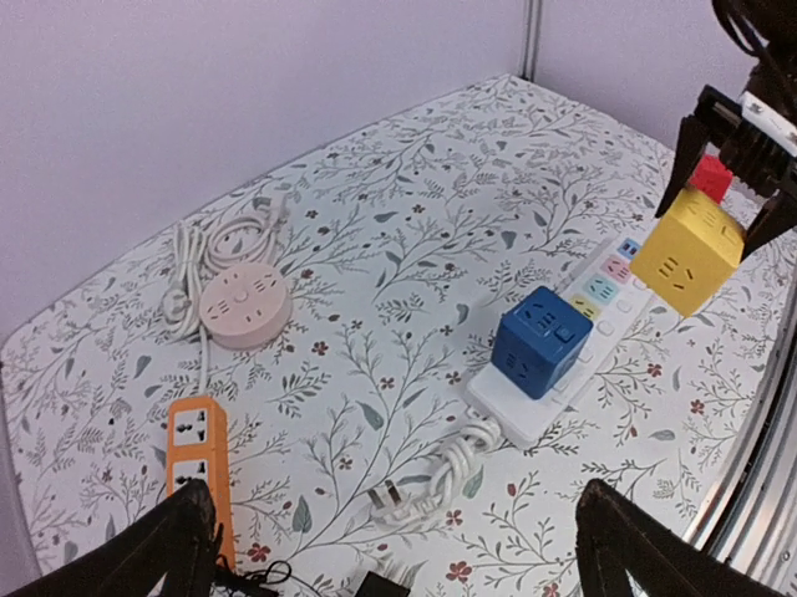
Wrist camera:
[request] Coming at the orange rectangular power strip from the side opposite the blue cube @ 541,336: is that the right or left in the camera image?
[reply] left
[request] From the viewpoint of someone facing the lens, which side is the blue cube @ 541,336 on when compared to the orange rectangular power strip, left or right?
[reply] left
